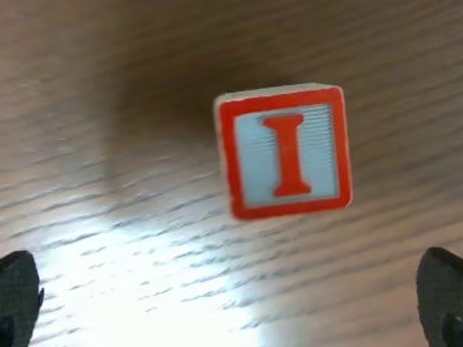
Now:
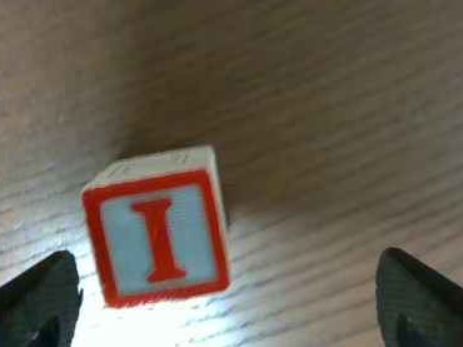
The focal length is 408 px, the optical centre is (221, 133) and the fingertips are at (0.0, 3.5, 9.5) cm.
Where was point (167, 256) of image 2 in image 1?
[294, 171]
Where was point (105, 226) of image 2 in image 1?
[238, 139]
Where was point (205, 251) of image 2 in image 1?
[330, 168]
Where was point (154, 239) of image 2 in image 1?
[283, 154]
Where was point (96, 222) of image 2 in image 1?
[229, 135]
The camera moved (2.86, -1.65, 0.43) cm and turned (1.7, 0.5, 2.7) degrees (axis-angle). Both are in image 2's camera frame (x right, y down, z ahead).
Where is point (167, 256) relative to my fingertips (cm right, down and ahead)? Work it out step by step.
Same point in image 1: (294, 171)
Lens distortion: small
Corrected for the turn = (294, 171) rotated by (-1.7, -0.5, -2.7) degrees = (293, 180)
Shift in x = 293 − 167 = 126 px
Pixels from centre = 293 − 221 = 72 px
Depth = (focal length × move right − pixels from centre × move ahead) ÷ shift = (408 × 2.86 − 72 × 0.43) ÷ 126 = (1166.88 − 30.96) ÷ 126 = 1135.92 ÷ 126 = 9.0 cm
Right of the camera = (x − centre x) × depth ÷ focal length = (167 − 221) × 9.0 ÷ 408 = -1.2 cm
Down from the camera = (y − centre y) × depth ÷ focal length = (256 − 133) × 9.0 ÷ 408 = 2.7 cm
Offset = (right, down, depth) − fingertips = (-1.2, 2.7, 9.0) − (0.0, 3.5, 9.5) = (-1.2, -0.8, -0.5) cm
Would the fingertips close on that exact spot? yes
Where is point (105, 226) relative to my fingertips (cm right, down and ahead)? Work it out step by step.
Same point in image 1: (238, 139)
Lens distortion: small
Corrected for the turn = (238, 139) rotated by (-1.7, -0.5, -2.7) degrees = (235, 150)
Shift in x = 235 − 105 = 130 px
Pixels from centre = 235 − 221 = 14 px
Depth = (focal length × move right − pixels from centre × move ahead) ÷ shift = (408 × 2.86 − 14 × 0.43) ÷ 130 = (1166.88 − 6.02) ÷ 130 = 1160.86 ÷ 130 = 8.9 cm
Right of the camera = (x − centre x) × depth ÷ focal length = (105 − 221) × 8.9 ÷ 408 = -2.5 cm
Down from the camera = (y − centre y) × depth ÷ focal length = (226 − 133) × 8.9 ÷ 408 = 2.0 cm
Offset = (right, down, depth) − fingertips = (-2.5, 2.0, 8.9) − (0.0, 3.5, 9.5) = (-2.5, -1.5, -0.6) cm
Would the fingertips close on that exact spot? maybe
